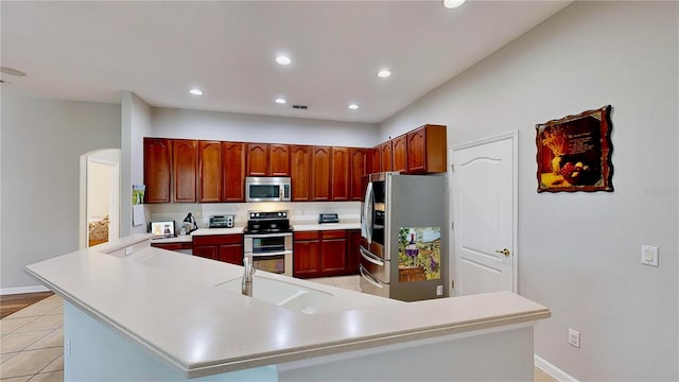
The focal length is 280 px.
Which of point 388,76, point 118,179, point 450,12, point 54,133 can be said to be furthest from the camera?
point 118,179

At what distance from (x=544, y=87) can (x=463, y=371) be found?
7.60 feet

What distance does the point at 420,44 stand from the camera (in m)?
2.61

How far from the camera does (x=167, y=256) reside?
251 cm

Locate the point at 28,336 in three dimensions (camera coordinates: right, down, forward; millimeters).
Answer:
(-3183, 1491, 2873)

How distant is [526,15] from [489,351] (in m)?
2.47

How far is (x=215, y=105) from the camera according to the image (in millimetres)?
4430

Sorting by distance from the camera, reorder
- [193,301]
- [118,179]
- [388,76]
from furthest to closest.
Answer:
[118,179]
[388,76]
[193,301]

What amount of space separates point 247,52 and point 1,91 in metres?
3.91

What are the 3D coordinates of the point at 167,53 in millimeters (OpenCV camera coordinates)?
(-1703, -1357, 2775)

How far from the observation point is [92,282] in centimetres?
137

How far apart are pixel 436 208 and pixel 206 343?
3.18 metres

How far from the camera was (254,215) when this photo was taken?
15.6 feet

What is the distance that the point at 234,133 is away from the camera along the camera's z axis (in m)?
4.86

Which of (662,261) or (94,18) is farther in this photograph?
(94,18)

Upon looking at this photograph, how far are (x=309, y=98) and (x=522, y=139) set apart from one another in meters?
2.75

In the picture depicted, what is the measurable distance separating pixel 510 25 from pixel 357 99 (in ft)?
7.00

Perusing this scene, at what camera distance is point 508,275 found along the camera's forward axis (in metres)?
2.62

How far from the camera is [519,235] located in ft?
8.29

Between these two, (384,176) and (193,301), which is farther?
(384,176)

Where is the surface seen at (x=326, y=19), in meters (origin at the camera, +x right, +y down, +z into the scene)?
(-0.11, -1.37, 2.25)

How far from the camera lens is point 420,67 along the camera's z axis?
3.10 meters

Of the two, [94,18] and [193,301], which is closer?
[193,301]
